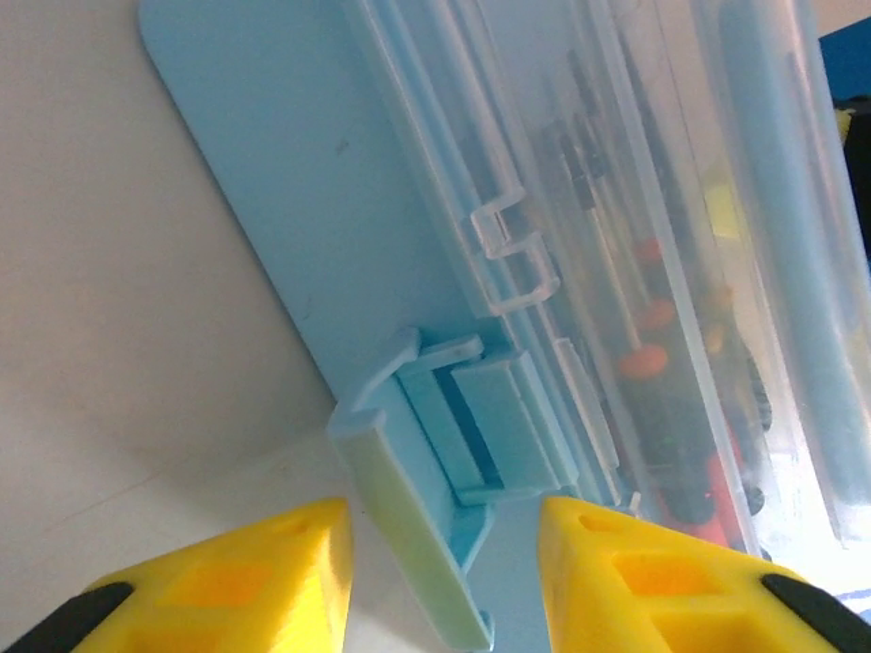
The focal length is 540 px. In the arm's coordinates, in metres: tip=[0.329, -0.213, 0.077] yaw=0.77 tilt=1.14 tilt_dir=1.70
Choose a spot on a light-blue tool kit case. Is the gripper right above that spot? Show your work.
Light-blue tool kit case: at (551, 230)
Going straight down, the gripper lands at: (445, 524)
Offset right in the picture ≈ 0.006 m
Offset up in the picture ≈ 0.052 m
Picture right, in the arm's axes = (cos(yaw), sin(yaw)) = (cos(0.77), sin(0.77)) = (0.718, 0.696)
Picture up, in the arm's axes = (-sin(yaw), cos(yaw)) = (-0.696, 0.718)
Move = offset right · picture right + offset up · picture up = 0.006 · (0.718, 0.696) + 0.052 · (-0.696, 0.718) = (-0.032, 0.042) m
New position = tip + move = (0.329, -0.213) + (-0.032, 0.042) = (0.297, -0.171) m
Length of the move = √((-0.032)² + 0.042²) = 0.053 m
Lined up (within 0.02 m)? 0.053 ≥ 0.02, so no
